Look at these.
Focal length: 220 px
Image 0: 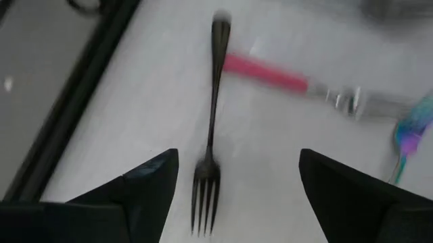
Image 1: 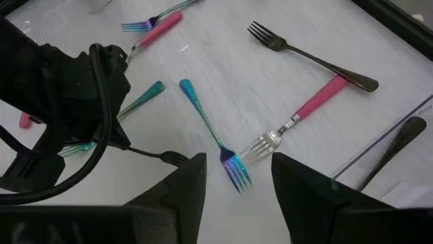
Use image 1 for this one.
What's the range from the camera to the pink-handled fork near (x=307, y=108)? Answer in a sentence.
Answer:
Its depth is about 0.303 m.
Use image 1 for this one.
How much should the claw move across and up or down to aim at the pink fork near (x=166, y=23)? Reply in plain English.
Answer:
Needs 0.107 m to the left and 0.086 m up to point at the pink fork near (x=166, y=23).
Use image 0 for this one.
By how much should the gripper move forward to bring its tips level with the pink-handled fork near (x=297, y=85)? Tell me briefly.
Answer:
0.123 m along the approach axis.
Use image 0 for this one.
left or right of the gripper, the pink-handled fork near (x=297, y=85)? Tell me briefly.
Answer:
From what I can see, right.
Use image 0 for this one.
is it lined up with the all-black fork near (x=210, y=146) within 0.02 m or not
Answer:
no
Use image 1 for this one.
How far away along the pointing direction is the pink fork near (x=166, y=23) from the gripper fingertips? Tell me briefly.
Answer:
0.349 m or so.
